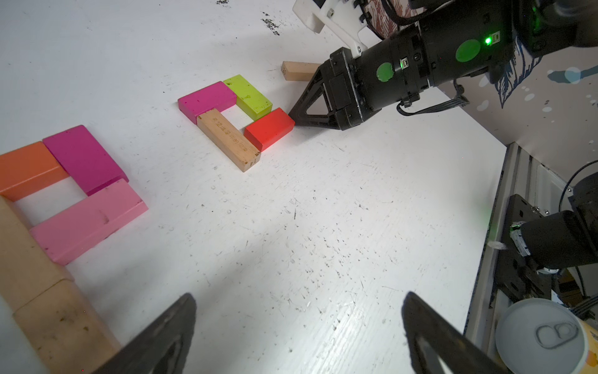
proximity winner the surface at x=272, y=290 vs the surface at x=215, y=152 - The surface at x=272, y=290.
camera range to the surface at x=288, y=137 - 274 mm.
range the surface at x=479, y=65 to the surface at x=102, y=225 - 312 mm.
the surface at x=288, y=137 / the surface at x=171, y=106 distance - 139 mm.
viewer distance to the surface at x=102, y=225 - 155 mm.
